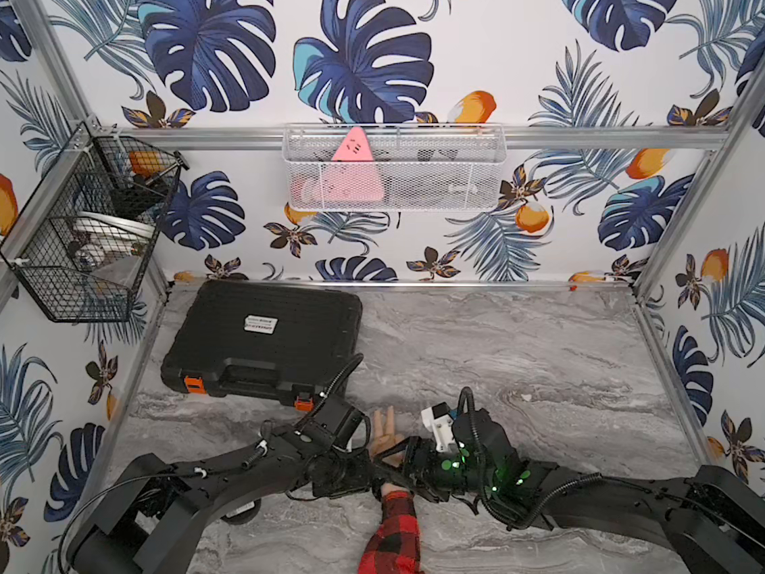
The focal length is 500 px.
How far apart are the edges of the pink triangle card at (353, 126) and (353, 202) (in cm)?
13.4
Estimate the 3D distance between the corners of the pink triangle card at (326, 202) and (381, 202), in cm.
10.0
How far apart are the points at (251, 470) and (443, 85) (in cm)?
73.3
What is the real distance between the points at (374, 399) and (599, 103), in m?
0.697
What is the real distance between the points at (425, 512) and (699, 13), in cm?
93.7
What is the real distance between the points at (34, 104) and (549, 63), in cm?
85.9
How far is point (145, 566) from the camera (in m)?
0.444
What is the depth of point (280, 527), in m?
0.875
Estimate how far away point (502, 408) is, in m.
1.030
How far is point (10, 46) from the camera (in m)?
0.773
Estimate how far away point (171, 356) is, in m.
1.031
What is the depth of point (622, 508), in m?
0.529
